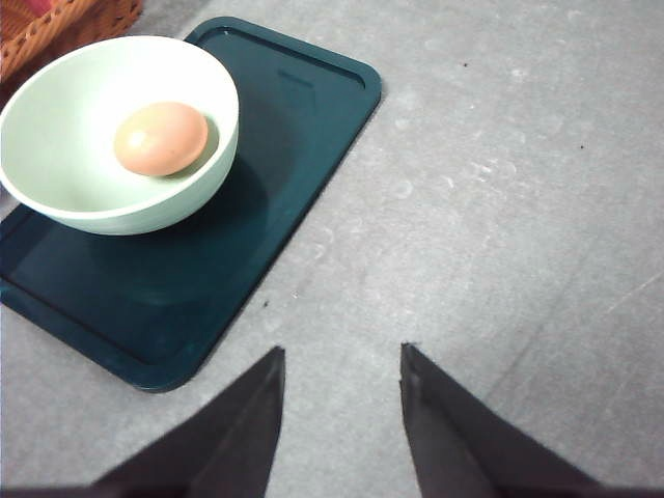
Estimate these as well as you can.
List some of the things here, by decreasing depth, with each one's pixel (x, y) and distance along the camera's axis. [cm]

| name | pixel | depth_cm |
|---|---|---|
| light green bowl | [57, 160] | 27.8 |
| brown wicker basket | [29, 42] | 27.8 |
| brown egg | [161, 138] | 27.7 |
| dark green tray | [148, 309] | 27.1 |

